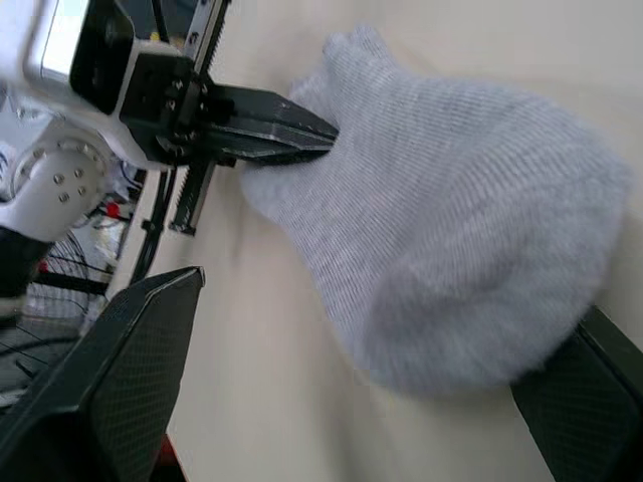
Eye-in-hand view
As for pixel (528,348) and pixel (42,46), the farther away is pixel (42,46).
Of pixel (89,164) and pixel (302,84), the one with the larger depth is pixel (89,164).
The z-distance from the camera to pixel (134,396) is 64 mm.
Looking at pixel (414,351) and pixel (418,134), what sits nearer the lens is pixel (414,351).
